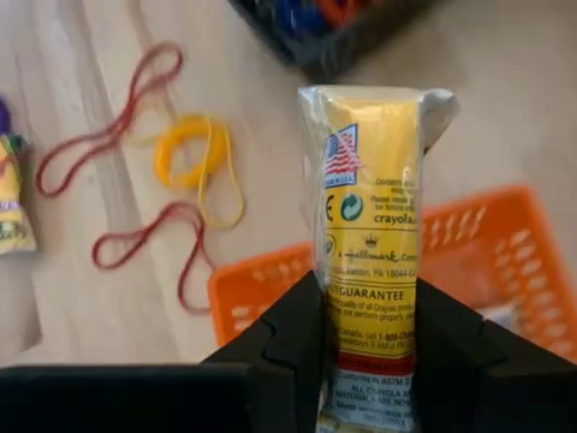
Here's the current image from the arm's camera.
nearer the camera, the orange basket at (522, 257) or the held yellow packet at (372, 229): the held yellow packet
extra depth of the spot at (42, 182) over the spot at (189, 256): 5.4 centimeters
depth at the spot at (474, 128): 22.5 centimeters
